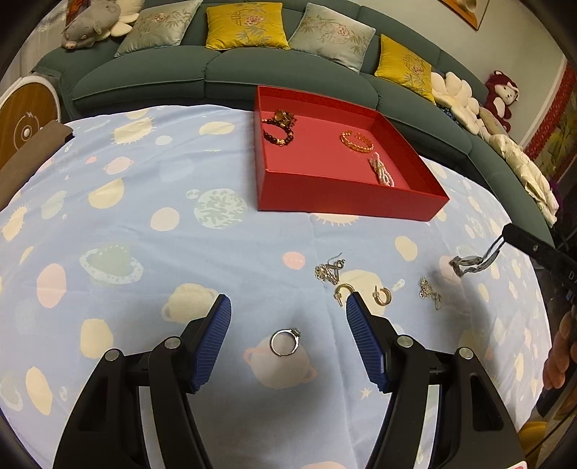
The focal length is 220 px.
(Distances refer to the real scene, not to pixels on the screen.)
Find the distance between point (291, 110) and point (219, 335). roughly 37.1 centimeters
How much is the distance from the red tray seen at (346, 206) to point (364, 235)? roughly 3.7 centimeters
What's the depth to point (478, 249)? roughly 28.1 centimeters
